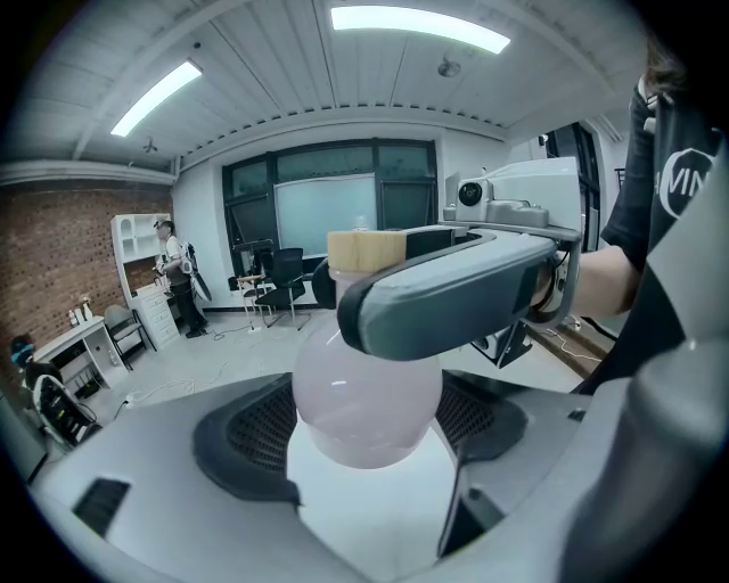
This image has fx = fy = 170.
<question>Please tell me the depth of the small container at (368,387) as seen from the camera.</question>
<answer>0.06 metres</answer>
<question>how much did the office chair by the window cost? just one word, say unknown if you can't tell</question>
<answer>unknown</answer>
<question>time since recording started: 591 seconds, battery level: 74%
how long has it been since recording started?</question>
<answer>591 seconds</answer>
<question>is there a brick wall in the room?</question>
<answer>yes, on the left</answer>
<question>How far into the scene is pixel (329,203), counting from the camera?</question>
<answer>2.46 metres</answer>
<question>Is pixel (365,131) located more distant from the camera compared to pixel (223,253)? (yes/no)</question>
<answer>No</answer>
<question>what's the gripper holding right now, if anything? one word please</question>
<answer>jar</answer>
